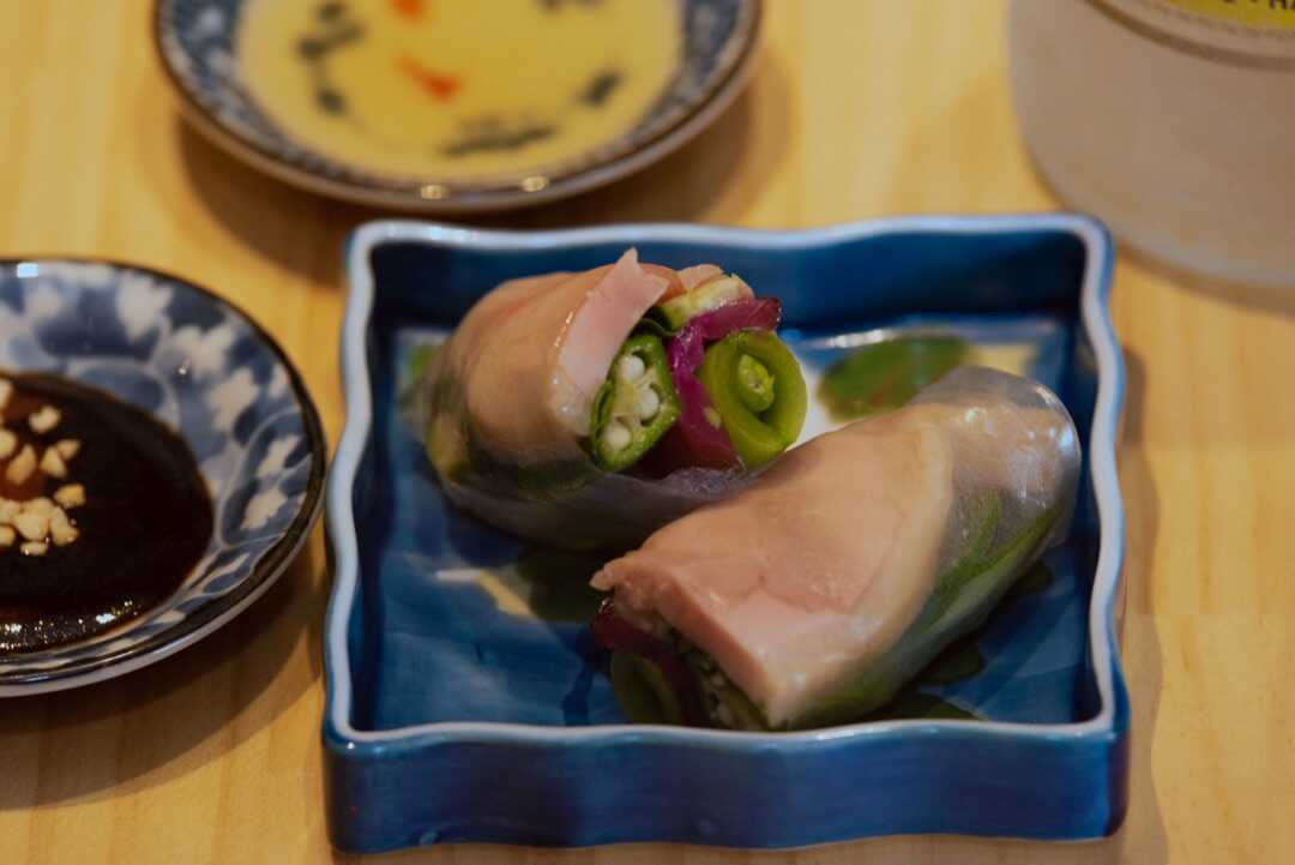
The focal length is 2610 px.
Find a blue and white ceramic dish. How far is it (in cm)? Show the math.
Position in the image: (518, 636)
Opposite edges: (330, 636), (1120, 512)
Size in pixels = sqrt((1120 - 330)^2 + (636 - 512)^2) = 800 px
Physical size ≈ 14.1 cm
Distance from the camera = focal length * physical size / size in pixels = 2610 * 14.1 / 800 = 46.0 cm
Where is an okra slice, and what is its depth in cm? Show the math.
Position in the image: (633, 404)
Opposite edges: (610, 470), (656, 337)
Size in pixels = sqrt((656 - 610)^2 + (470 - 337)^2) = 141 px
Physical size ≈ 2.4 cm
Distance from the camera = focal length * physical size / size in pixels = 2610 * 2.4 / 141 = 44.4 cm
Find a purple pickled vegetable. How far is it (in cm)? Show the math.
Position in the image: (691, 390)
Opposite edges: (681, 463), (732, 304)
Size in pixels = sqrt((732 - 681)^2 + (463 - 304)^2) = 167 px
Physical size ≈ 2.9 cm
Distance from the camera = focal length * physical size / size in pixels = 2610 * 2.9 / 167 = 45.3 cm
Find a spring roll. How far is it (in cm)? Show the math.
Position in the image: (850, 557)
Opposite edges: (644, 673), (1074, 433)
Size in pixels = sqrt((1074 - 644)^2 + (673 - 433)^2) = 492 px
Physical size ≈ 8.3 cm
Distance from the camera = focal length * physical size / size in pixels = 2610 * 8.3 / 492 = 44.0 cm
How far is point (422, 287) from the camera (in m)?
0.52
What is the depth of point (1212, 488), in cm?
51.3
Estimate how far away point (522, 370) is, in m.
0.45
